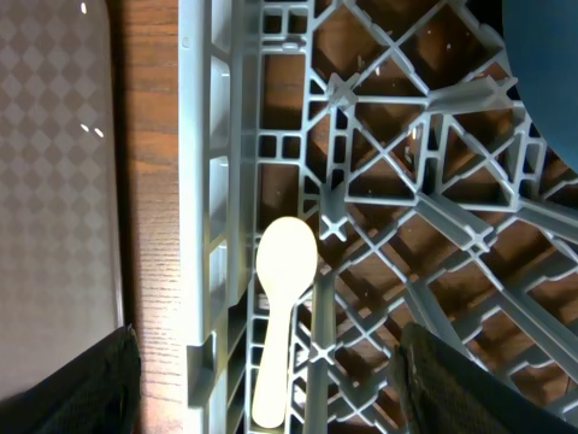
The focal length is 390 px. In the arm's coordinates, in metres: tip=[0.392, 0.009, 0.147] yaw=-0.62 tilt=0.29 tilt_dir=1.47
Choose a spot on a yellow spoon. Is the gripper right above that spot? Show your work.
Yellow spoon: pixel (287, 254)
Spot straight below the gripper: (293, 243)
Error right in the image ≈ -0.003 m
Error up in the image ≈ -0.007 m
Image right, in the arm's axes = (cos(yaw), sin(yaw)) = (cos(-0.62), sin(-0.62)) = (0.814, -0.581)
Image up, in the arm's axes = (-sin(yaw), cos(yaw)) = (0.581, 0.814)
Move = error right × image right + error up × image up = -0.003 × (0.814, -0.581) + (-0.007) × (0.581, 0.814) = (-0.007, -0.004) m
New position = tip + move = (0.392, 0.009) + (-0.007, -0.004) = (0.385, 0.005) m
Length of the move = √((-0.007)² + (-0.004)²) = 0.008 m
Lined up (within 0.02 m)? 0.008 < 0.02, so yes
